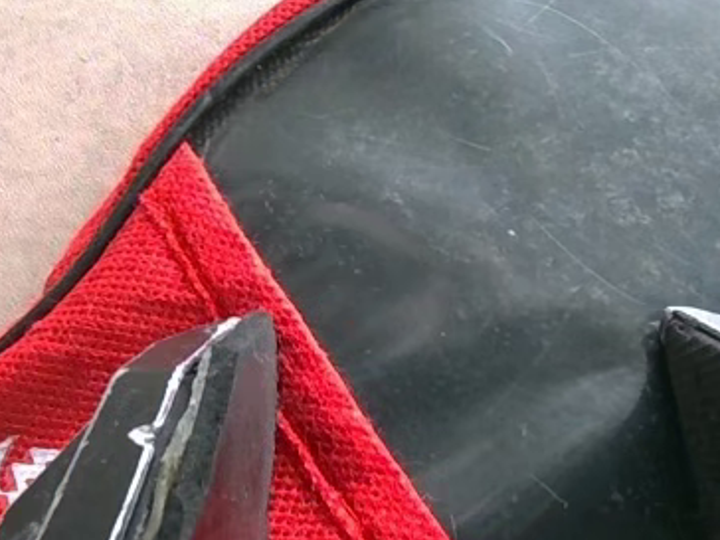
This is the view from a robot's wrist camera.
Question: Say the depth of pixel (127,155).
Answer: 12.9 centimetres

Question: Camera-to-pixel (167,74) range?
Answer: 13.6 centimetres

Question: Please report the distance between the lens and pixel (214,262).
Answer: 10.8 centimetres

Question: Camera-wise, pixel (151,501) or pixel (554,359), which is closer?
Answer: Pixel (151,501)

